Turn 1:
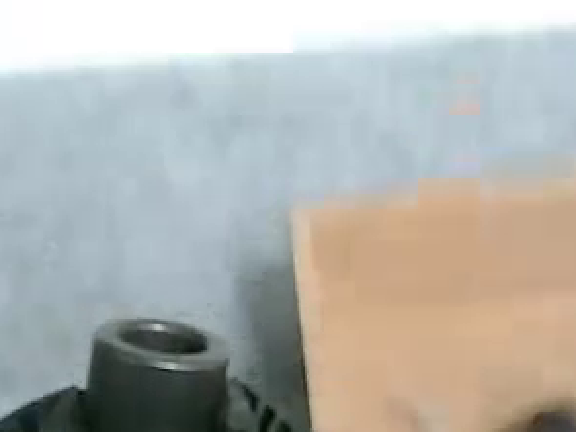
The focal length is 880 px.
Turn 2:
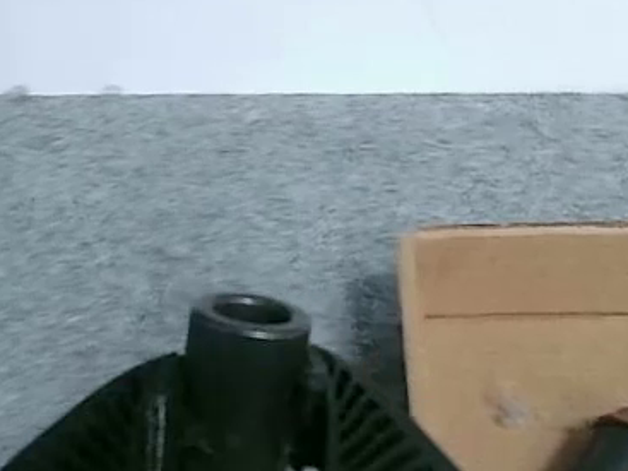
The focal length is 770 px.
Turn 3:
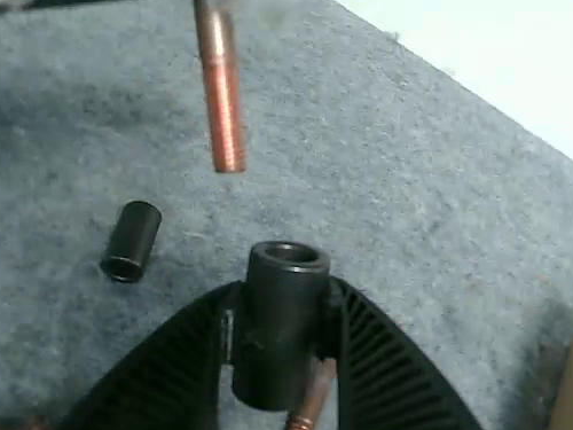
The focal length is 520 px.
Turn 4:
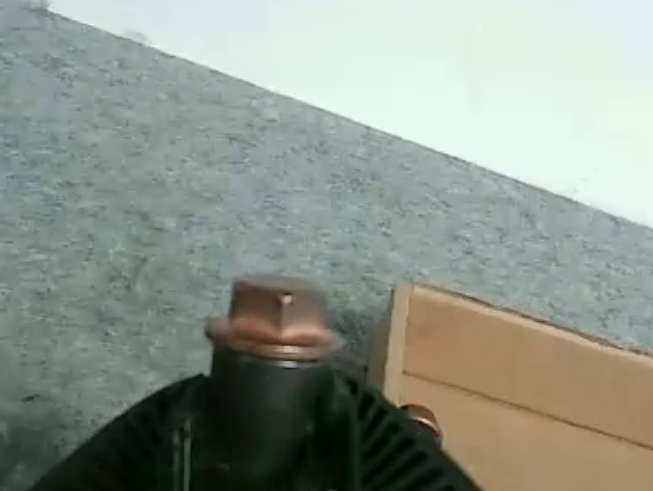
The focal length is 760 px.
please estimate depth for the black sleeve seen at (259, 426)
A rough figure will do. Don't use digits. eleven centimetres
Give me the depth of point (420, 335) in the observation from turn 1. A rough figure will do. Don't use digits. twenty-eight centimetres
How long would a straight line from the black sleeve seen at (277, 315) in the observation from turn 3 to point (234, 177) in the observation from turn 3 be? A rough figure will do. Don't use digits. seventeen centimetres
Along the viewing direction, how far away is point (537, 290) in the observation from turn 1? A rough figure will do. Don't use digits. twenty-nine centimetres
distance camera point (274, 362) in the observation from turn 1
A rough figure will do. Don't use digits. twenty-eight centimetres
